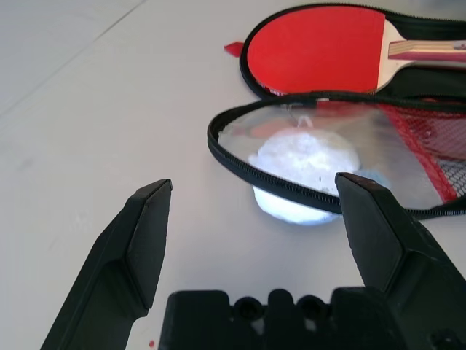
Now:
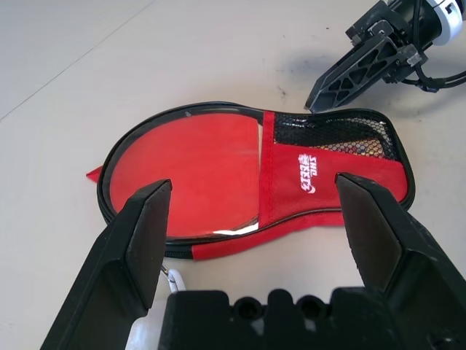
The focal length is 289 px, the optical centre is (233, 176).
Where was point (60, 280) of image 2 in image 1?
[189, 143]
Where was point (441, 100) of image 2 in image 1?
out of view
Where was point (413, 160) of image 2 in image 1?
out of view
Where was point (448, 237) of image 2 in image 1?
out of view
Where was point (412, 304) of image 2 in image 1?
on the gripper
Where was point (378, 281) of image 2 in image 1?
on the gripper
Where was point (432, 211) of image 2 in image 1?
out of view
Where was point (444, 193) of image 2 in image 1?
out of view
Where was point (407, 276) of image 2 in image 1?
on the gripper
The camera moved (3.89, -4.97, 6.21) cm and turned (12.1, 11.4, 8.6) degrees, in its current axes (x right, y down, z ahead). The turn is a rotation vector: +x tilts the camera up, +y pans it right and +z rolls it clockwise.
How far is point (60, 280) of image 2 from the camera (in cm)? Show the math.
Match in image 1: (189, 143)
Lens distortion: small
With the camera's turn undone = (189, 143) rotated by (-12.1, -11.4, -8.6) degrees = (127, 216)
Disparity in x = 127 - 60 = 67 px
Pixels from centre = 127 - 233 = -106 px
Depth = (focal length · move right - pixels from centre · move ahead) / disparity = (289 · 3.89 - (-106) · 6.21) / 67 = (1124.21 - (-658.26)) / 67 = 1782.47 / 67 = 26.6 cm
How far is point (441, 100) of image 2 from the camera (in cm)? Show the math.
Match in image 1: out of view, so can't triangulate
Depth ≈ 35.8 cm
